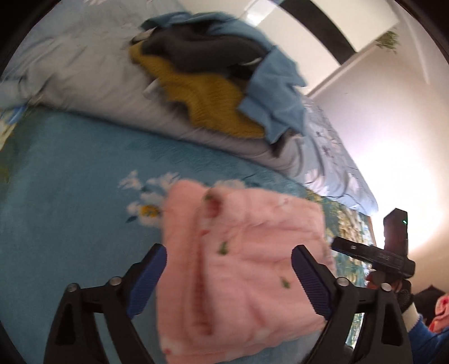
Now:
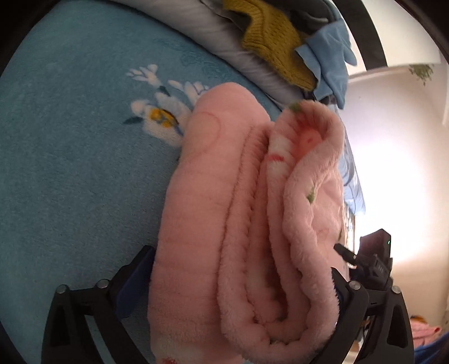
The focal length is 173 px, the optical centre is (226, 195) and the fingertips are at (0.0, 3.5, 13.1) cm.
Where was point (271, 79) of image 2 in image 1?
[228, 140]
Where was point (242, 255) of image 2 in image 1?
[195, 289]
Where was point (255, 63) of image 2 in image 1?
[209, 134]
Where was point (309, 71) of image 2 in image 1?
[254, 122]
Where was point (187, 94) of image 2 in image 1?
[162, 186]
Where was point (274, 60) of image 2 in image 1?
[221, 128]
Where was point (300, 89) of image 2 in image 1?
[255, 139]
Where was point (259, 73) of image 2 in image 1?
[216, 141]
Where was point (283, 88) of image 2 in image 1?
[242, 143]
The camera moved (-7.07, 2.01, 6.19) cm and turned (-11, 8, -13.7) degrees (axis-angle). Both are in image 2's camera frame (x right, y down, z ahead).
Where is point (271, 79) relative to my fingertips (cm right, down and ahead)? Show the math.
In image 1: (228, 140)
Lens distortion: too large to triangulate
Depth ~ 19.8 cm
Right of the camera ~ 6.3 cm
Down from the camera ~ -16.5 cm
Offset = (right, down, depth) - fingertips = (6.3, -16.5, 19.8) - (0.0, 3.5, 13.1) = (6.3, -20.0, 6.7) cm
Would closing now pinch that exact spot? no
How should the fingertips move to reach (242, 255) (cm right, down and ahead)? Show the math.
In image 1: (195, 289)
Lens distortion: too large to triangulate
Depth ~ 8.2 cm
Right of the camera = (x - centre x) * depth / focal length = (242 - 226) * 8.2 / 173 = 0.8 cm
Down from the camera = (y - centre y) * depth / focal length = (255 - 195) * 8.2 / 173 = 2.8 cm
Offset = (right, down, depth) - fingertips = (0.8, 2.8, 8.2) - (0.0, 3.5, 13.1) = (0.8, -0.7, -4.9) cm
Would closing now pinch that exact spot? maybe
